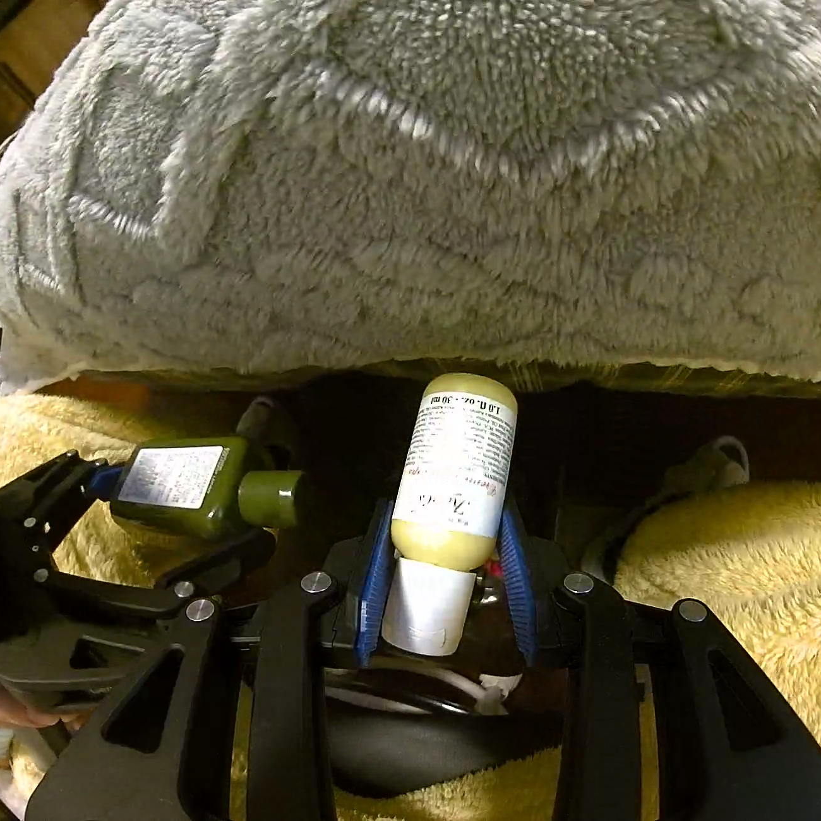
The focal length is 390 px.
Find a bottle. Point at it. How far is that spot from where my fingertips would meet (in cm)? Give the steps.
Where the fingertips would meet: at (444, 522), depth ≈ 12.9 cm
Bottle: at (448, 508), depth ≈ 9.7 cm
Forward = object depth − fingertip depth = 9.7 − 12.9 = -3.2 cm
Right of the fingertips ≈ 0.1 cm
Down from the fingertips ≈ -1.3 cm
Distance = √(forward² + right² + down²) = √((-3.2)² + 0.1² + (-1.3)²) = 3.5 cm
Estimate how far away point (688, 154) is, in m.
0.044
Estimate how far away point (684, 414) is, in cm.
38.7
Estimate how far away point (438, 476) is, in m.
0.101
